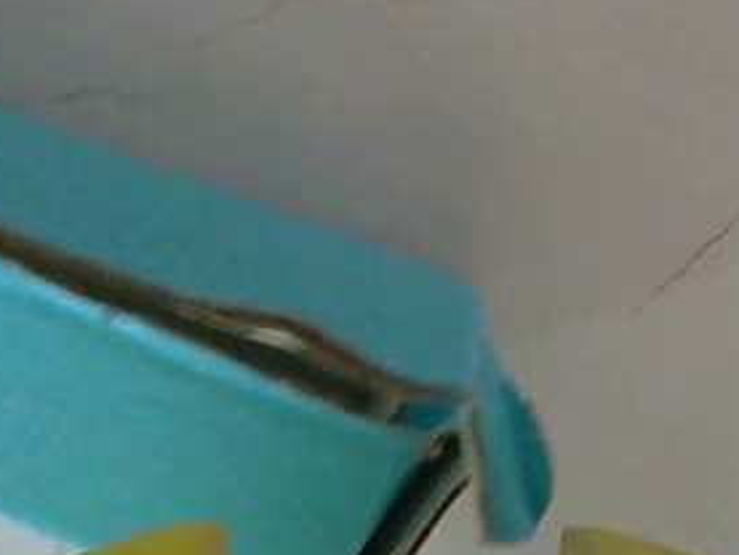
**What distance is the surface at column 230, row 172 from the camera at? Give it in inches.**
~9.3 inches

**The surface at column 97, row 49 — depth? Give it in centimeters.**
~23.4 centimeters

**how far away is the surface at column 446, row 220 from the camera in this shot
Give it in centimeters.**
~23.4 centimeters

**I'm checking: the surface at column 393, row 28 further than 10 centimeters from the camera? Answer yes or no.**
yes

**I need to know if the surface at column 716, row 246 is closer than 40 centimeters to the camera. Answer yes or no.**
yes

